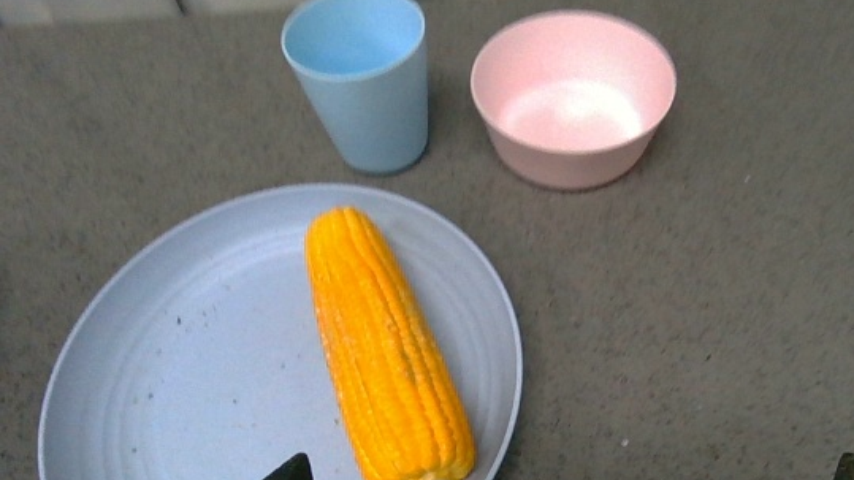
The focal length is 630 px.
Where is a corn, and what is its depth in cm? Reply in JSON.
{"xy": [403, 412], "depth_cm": 26.0}
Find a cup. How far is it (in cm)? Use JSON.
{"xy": [354, 40], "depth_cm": 37.0}
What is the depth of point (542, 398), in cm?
31.6
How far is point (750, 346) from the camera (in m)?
0.326
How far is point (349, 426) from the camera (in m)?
0.271
